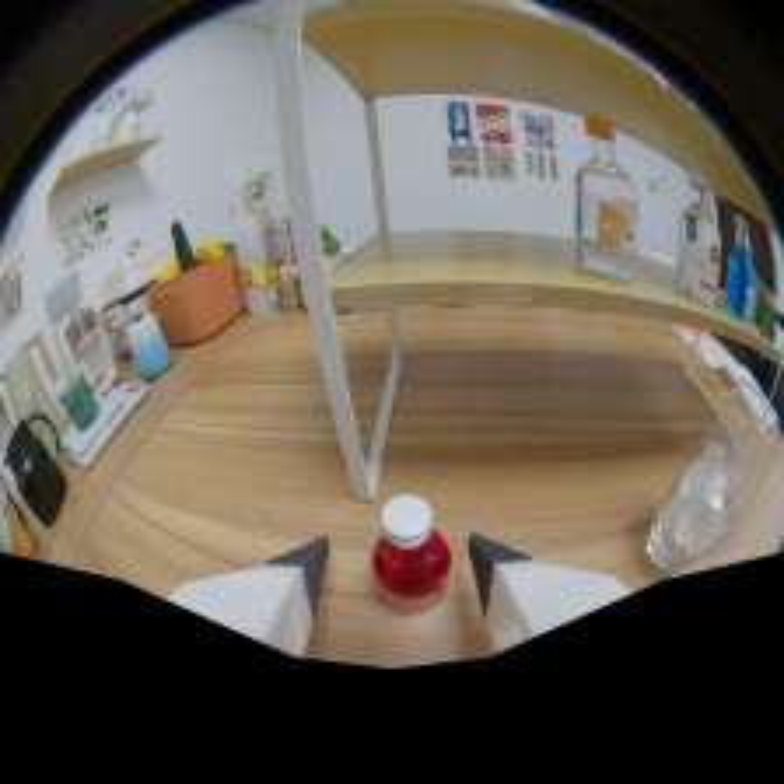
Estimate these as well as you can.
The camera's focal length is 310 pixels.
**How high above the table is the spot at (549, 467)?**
0.0 inches

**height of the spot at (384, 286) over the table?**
6.2 inches

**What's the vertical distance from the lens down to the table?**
7.6 inches

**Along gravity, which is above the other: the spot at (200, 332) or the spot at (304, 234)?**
The spot at (304, 234)

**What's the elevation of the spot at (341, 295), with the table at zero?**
6.1 inches

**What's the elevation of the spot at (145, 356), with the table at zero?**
1.8 inches

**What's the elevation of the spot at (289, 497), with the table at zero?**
0.0 inches

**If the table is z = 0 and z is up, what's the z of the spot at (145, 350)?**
2.2 inches

